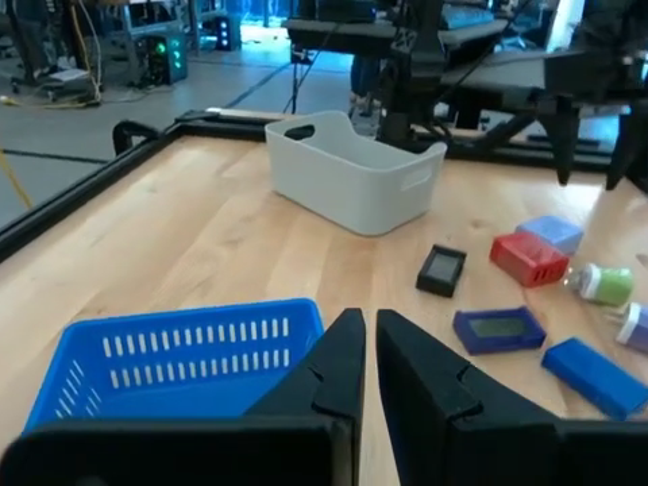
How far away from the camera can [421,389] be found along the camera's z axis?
2.72 inches

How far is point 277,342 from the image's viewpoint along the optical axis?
0.305 metres

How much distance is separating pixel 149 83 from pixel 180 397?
483.3cm

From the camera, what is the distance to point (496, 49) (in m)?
1.261

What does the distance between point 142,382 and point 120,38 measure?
16.206 feet

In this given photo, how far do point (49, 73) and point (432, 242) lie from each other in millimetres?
4435

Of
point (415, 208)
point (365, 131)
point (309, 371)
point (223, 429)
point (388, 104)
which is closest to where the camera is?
point (223, 429)

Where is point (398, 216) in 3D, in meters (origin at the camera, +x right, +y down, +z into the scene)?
(0.085, -0.030, 0.495)

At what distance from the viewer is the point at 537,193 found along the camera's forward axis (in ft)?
2.001

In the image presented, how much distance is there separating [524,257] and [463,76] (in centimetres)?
68.0

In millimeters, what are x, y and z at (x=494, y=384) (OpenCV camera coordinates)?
(27, 22, 67)

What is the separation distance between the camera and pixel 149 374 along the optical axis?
294mm

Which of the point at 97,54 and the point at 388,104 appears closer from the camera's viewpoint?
the point at 388,104

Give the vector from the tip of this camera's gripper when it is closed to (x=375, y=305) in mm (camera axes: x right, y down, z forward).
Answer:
(35, 35, 279)

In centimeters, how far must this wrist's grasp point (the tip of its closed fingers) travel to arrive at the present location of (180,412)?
22.2

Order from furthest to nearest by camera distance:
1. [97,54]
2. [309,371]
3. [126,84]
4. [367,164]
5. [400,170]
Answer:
[126,84], [97,54], [367,164], [400,170], [309,371]

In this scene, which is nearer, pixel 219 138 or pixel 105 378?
pixel 105 378

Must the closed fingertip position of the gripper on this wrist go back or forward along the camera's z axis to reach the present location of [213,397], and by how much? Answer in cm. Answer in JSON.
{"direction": "forward", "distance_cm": 18.5}

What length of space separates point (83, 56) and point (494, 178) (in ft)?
14.564

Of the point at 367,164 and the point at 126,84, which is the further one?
the point at 126,84

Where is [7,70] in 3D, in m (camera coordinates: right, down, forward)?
(-3.034, -1.650, 4.188)

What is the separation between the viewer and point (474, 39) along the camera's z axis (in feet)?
3.460

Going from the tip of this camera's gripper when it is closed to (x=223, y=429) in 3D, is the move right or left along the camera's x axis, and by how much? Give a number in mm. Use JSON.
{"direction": "left", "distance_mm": 19}

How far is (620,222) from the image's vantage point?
54.6 cm

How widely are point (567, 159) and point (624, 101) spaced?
0.071 meters

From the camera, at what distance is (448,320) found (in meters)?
0.374

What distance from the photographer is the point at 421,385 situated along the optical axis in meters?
0.069
